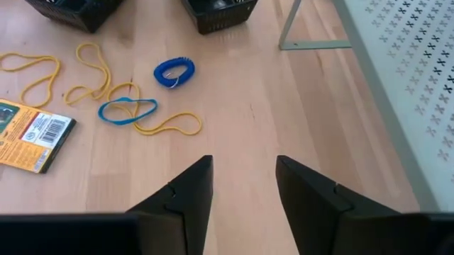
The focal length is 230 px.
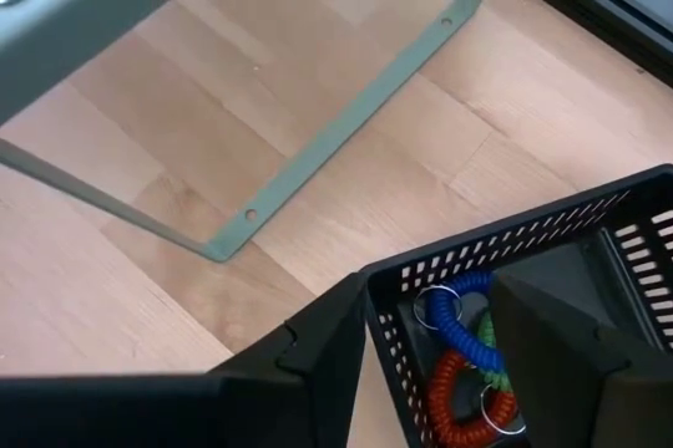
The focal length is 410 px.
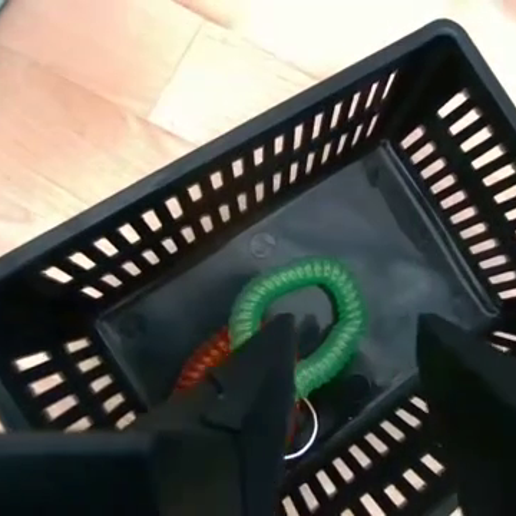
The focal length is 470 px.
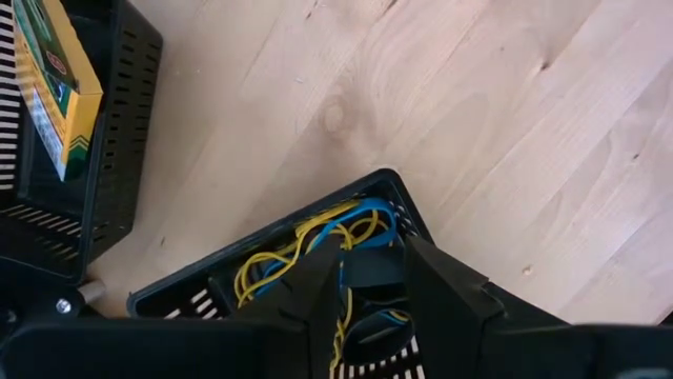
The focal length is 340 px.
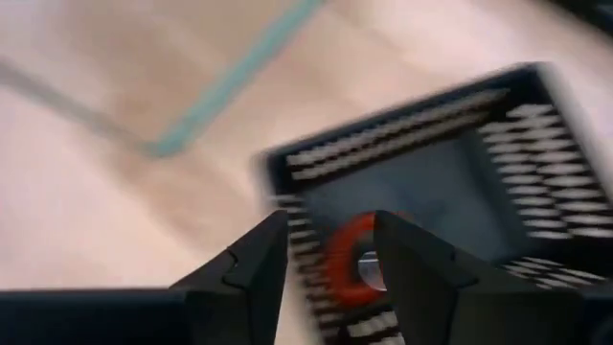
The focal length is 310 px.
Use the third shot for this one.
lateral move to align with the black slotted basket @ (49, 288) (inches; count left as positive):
+3
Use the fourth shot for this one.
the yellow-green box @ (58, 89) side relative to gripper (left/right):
left
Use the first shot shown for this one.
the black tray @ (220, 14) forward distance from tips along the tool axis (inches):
11
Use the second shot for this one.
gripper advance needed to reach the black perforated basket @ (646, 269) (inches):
4
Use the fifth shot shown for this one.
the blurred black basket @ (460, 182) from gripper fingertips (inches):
5
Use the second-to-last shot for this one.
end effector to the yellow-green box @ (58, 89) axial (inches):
3
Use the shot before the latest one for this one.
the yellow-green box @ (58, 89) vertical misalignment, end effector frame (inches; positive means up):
+2
